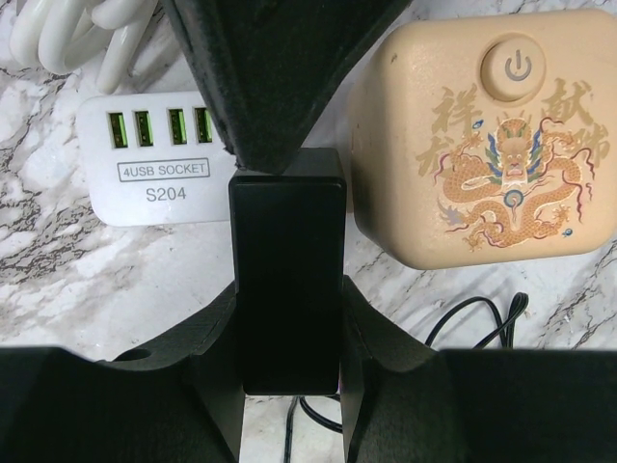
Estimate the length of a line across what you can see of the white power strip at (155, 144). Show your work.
Actual span: about 4.8 cm
Opposite edges: (153, 93), (160, 223)
Span in pixels = sqrt((160 - 153)^2 + (223 - 93)^2) = 130 px
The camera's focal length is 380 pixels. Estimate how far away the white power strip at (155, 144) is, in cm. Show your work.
Distance from the camera = focal length * actual span / span in pixels = 380 * 4.8 / 130 = 14.0 cm
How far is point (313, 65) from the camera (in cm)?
7.5
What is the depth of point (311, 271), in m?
0.106
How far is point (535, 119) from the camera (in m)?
0.082
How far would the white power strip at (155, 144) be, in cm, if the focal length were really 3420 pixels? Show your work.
Distance from the camera = focal length * actual span / span in pixels = 3420 * 4.8 / 130 = 126.3 cm
